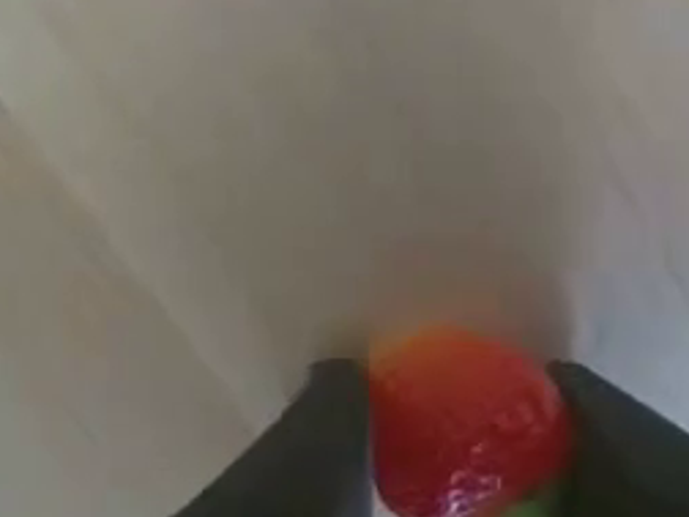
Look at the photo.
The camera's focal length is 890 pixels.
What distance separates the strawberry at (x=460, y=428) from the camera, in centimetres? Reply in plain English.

In camera coordinates, the strawberry at (x=460, y=428) has a depth of 9.2 cm.

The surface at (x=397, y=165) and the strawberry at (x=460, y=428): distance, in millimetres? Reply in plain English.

Going straight from the surface at (x=397, y=165) to the strawberry at (x=460, y=428) covers 28 mm.

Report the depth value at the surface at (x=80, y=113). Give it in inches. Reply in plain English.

The surface at (x=80, y=113) is at a depth of 3.7 in.

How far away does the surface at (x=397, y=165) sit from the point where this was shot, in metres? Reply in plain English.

The camera is separated from the surface at (x=397, y=165) by 0.095 m.

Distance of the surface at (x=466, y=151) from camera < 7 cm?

no

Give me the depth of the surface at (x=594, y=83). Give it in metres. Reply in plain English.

Relative to the camera, the surface at (x=594, y=83) sits at a depth of 0.093 m.

